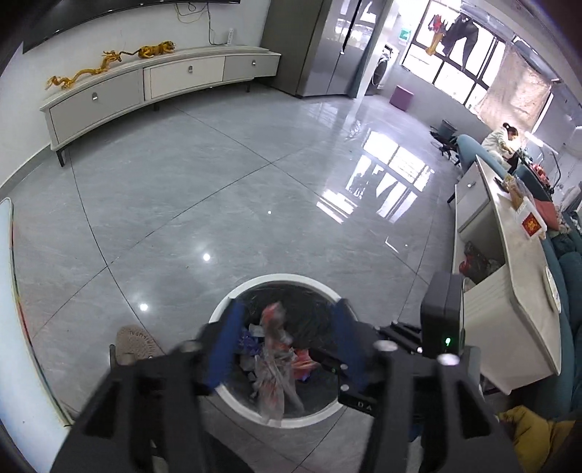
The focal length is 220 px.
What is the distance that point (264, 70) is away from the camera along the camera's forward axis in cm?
145.1

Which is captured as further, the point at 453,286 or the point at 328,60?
the point at 328,60

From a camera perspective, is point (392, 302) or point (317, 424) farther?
point (392, 302)

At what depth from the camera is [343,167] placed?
3.678 ft

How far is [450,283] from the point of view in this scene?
5.59 inches

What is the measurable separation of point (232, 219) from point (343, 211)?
460 mm

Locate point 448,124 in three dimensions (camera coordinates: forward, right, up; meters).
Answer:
(2.297, 2.385, 1.798)

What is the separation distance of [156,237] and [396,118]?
9.604 feet

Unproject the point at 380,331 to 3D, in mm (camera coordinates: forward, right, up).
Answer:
(225, 105, -98)

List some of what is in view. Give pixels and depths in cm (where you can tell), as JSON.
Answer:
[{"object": "slipper", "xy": [136, 346], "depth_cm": 39.0}, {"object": "clear red-marked plastic bag", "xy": [275, 368]}, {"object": "white counter", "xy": [509, 291]}, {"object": "round white-rimmed bin", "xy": [235, 293]}, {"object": "TV cabinet", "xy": [146, 84], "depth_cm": 85.2}]

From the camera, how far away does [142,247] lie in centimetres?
61.0

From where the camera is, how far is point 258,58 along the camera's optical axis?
1.306 m

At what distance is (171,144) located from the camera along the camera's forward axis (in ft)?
3.083

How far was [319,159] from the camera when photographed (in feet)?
3.635

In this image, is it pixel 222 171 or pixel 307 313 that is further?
pixel 222 171

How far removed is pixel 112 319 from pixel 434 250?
1.317 metres

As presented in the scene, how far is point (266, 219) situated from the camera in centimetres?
78.8

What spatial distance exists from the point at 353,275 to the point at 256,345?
43.9cm
